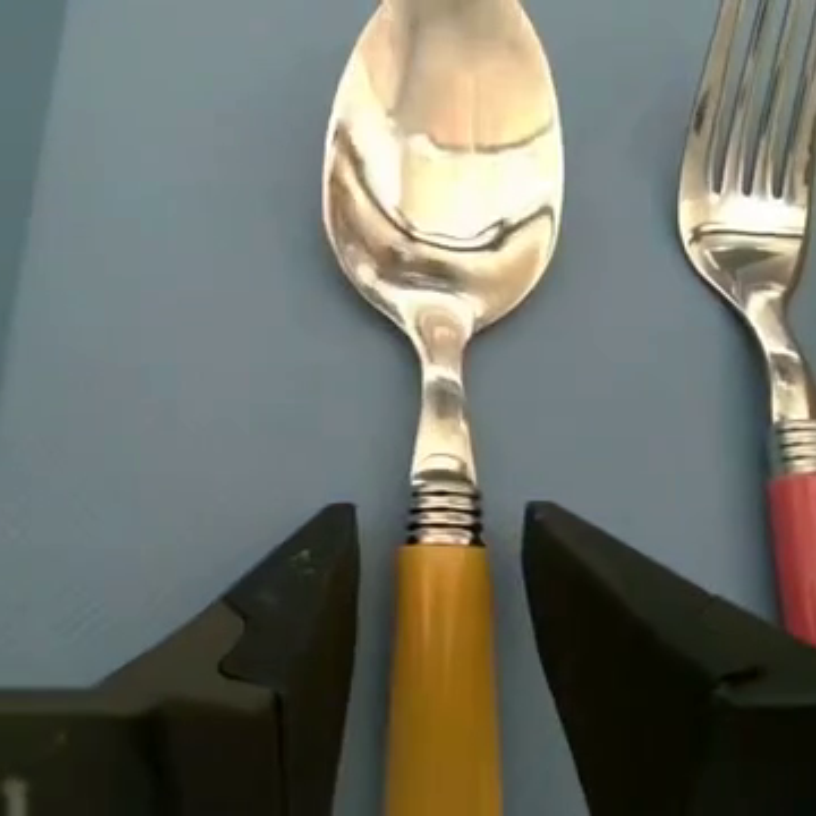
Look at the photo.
Under 1 in from my fingertips to the spoon near x=443, y=157?
(1) No
(2) Yes
Answer:
1
The distance from the gripper fingertips to the red-handled fork near x=778, y=295 is what?
(1) 2 in
(2) 1 in
(3) 3 in
Answer:
3
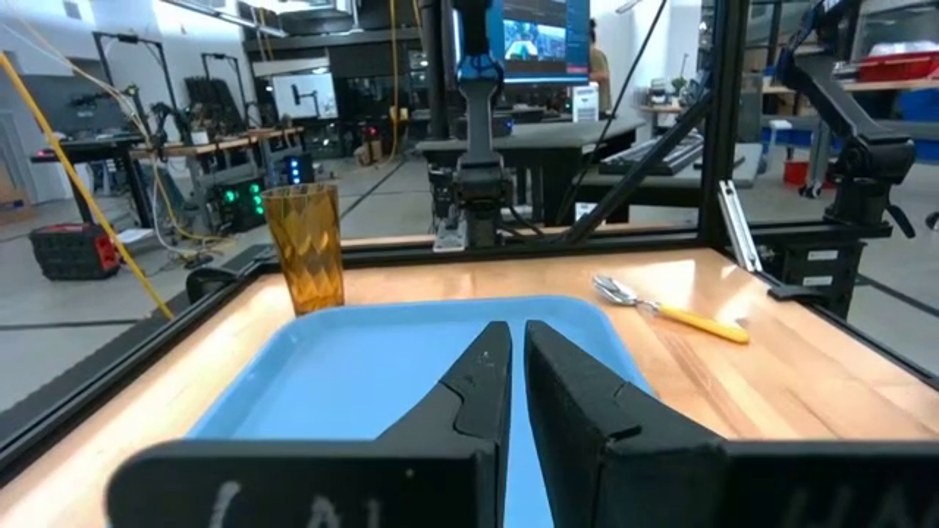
Under 6 in from my fingertips to the tray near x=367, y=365?
(1) No
(2) Yes
Answer:
1
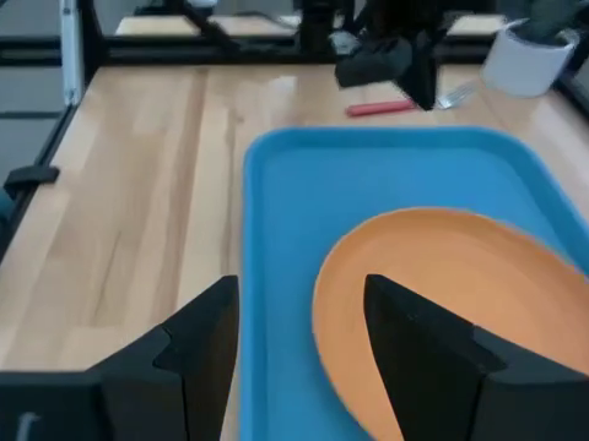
Under 20 in from my fingertips to the plate near x=457, y=294?
(1) No
(2) Yes
Answer:
2
